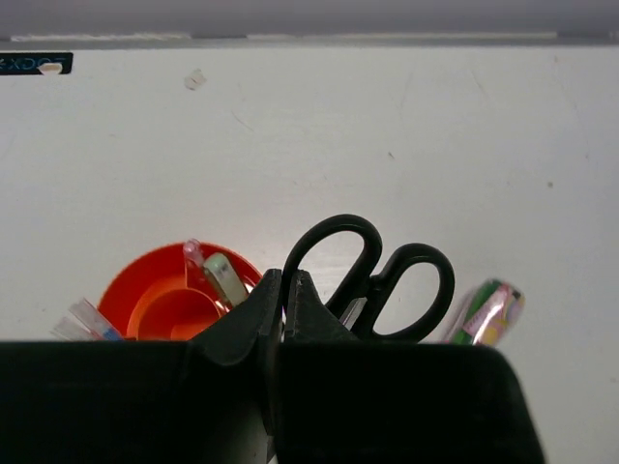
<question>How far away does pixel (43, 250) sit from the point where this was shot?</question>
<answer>About 405 millimetres</answer>
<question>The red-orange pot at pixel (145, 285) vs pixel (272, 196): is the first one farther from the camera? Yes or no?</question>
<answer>No</answer>
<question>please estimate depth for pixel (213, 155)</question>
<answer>About 453 millimetres</answer>
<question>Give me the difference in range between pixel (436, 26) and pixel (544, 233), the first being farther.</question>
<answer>About 84 millimetres</answer>
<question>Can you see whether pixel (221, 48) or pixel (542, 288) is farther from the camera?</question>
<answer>Pixel (221, 48)</answer>
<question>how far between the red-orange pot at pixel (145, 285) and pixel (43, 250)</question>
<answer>About 165 millimetres</answer>
